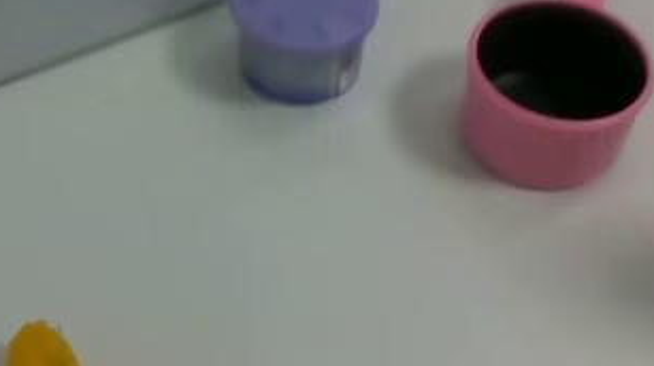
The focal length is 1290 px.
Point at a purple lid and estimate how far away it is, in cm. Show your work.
Pixel: (305, 1)
Endpoints: (231, 1), (378, 1)
Size in the image = 378 − 231 = 147 px
Real size ≈ 7.4 cm
Depth = focal length × real size ÷ size in the image = 1290 × 7.4 ÷ 147 = 64.9 cm
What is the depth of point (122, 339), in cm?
57.0
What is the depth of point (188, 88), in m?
0.677
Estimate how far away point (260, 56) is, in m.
0.656
